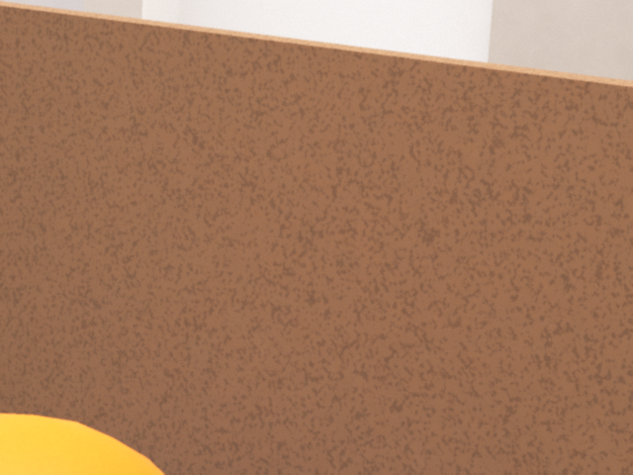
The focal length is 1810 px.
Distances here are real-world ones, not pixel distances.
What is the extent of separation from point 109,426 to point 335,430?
60mm

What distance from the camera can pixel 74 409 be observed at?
0.364m

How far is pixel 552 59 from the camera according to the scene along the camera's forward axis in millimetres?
3571

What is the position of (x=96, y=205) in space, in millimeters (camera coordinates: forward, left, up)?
(354, 43, 6)

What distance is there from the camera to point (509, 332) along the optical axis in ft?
0.951

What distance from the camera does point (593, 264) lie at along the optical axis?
27.8 cm

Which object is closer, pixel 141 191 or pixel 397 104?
pixel 397 104

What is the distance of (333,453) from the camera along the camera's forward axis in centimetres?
31.8

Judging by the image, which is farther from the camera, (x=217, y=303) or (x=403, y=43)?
(x=403, y=43)

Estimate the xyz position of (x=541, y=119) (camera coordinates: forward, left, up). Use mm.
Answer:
(282, -35, 18)

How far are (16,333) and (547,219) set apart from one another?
136mm

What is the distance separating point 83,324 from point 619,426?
12.4 cm

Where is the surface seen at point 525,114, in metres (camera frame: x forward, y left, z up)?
(0.284, -0.033, 0.019)

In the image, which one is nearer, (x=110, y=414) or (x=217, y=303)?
(x=217, y=303)

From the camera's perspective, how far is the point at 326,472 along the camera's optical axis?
1.048 feet

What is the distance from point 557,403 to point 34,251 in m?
0.128

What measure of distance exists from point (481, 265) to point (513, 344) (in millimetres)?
14

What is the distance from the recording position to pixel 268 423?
0.328m

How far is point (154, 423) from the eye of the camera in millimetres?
348

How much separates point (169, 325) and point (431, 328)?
0.063m

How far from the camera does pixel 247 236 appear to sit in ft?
1.073

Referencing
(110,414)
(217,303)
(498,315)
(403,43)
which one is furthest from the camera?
(403,43)

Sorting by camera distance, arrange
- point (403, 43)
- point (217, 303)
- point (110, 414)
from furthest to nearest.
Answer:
point (403, 43)
point (110, 414)
point (217, 303)
